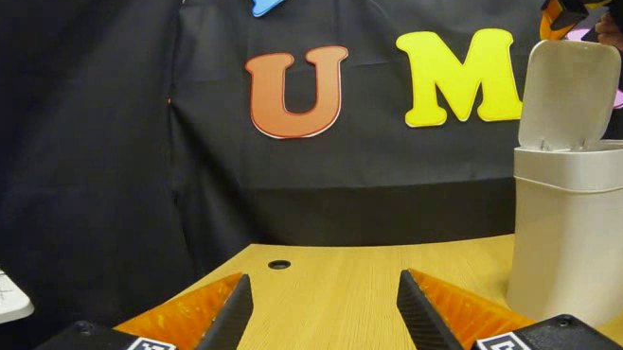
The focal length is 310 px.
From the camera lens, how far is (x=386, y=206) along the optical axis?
691 mm

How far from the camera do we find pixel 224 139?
81.7 cm

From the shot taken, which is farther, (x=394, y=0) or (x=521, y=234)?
(x=394, y=0)

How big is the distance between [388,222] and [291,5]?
0.77 meters

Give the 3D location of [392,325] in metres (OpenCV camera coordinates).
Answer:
(0.108, 0.240, 0.362)

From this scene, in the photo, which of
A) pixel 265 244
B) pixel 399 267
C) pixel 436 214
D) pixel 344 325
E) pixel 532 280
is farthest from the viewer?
pixel 265 244

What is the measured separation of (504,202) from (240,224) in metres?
0.71

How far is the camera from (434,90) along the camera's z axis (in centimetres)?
67.7

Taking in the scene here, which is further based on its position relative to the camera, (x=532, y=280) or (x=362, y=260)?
(x=362, y=260)

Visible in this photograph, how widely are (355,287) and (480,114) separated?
54.4cm

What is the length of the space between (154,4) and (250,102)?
20.24 inches

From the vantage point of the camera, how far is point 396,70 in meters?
0.71

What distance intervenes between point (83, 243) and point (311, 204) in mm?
603

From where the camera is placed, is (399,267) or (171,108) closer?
(399,267)

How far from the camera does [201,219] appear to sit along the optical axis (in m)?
0.86

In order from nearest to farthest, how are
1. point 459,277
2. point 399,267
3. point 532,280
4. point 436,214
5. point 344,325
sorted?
1. point 532,280
2. point 344,325
3. point 459,277
4. point 399,267
5. point 436,214

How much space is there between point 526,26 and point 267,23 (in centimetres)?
78.7

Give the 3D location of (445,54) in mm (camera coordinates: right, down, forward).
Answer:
(344, -349, 666)

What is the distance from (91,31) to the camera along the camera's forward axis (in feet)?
1.83

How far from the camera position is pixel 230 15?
82.9 centimetres

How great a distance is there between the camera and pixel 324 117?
2.496ft

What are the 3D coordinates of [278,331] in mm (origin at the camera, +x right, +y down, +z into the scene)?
(-48, 248, 367)

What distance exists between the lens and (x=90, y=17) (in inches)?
21.39
